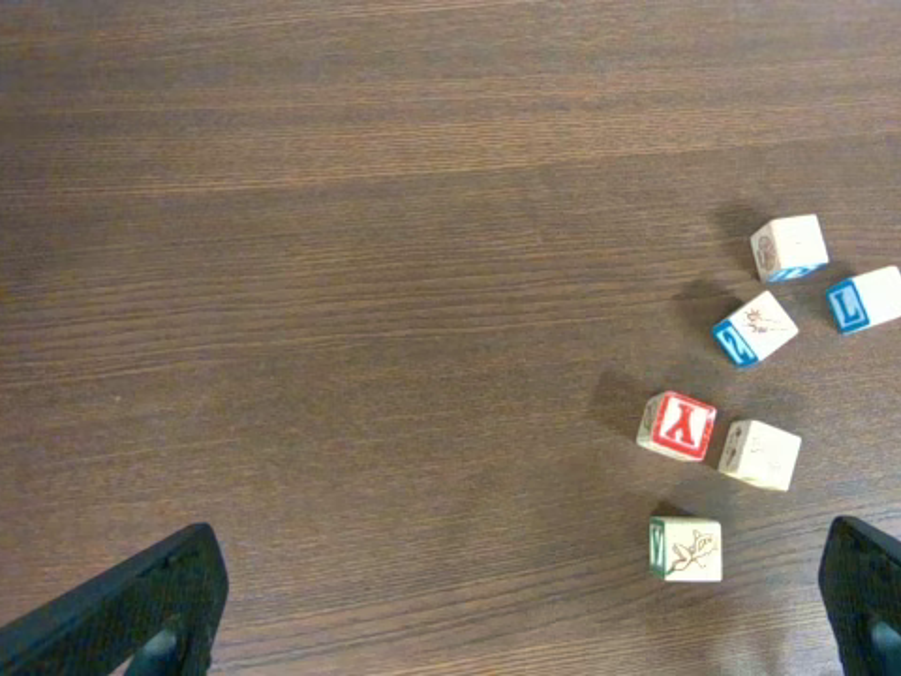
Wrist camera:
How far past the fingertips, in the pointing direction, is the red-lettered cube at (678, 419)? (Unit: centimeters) 20.8 centimeters
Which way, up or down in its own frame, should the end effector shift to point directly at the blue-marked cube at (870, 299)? Down
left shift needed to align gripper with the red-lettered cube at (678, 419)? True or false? False
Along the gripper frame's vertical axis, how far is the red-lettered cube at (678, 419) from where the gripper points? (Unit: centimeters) Down 11.3 centimeters
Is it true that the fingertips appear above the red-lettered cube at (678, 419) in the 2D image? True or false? False
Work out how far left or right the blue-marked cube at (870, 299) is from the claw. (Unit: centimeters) Right 20.1 centimeters
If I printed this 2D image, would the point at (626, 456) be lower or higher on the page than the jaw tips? Higher
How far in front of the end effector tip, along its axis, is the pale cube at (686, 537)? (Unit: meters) 0.170 meters
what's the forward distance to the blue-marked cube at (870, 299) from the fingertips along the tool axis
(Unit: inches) 10.2 inches
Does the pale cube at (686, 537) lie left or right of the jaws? Right
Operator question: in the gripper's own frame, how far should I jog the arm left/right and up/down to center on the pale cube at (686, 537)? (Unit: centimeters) Right 8.3 centimeters; down 16.2 centimeters
